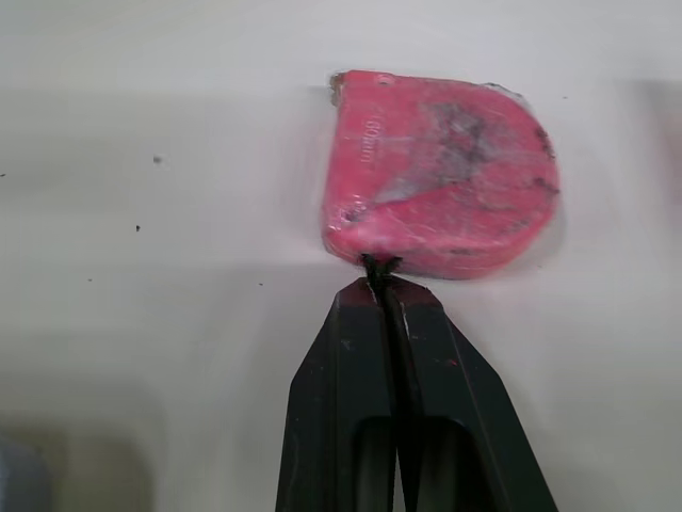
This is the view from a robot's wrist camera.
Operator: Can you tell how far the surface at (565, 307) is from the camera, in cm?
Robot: 9.8
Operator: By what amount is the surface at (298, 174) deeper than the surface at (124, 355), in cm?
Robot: 2.3
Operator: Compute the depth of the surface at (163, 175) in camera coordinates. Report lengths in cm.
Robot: 11.3
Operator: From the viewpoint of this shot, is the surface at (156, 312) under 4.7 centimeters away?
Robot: nope
